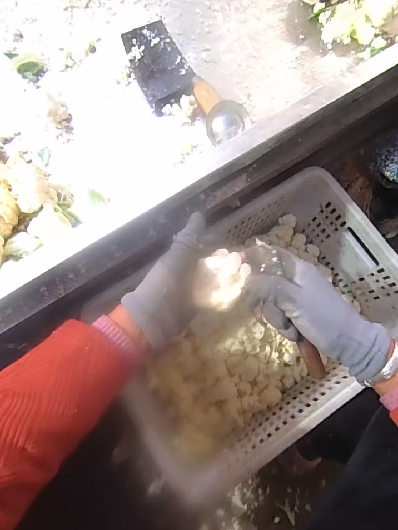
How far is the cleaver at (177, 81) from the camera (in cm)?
49.2
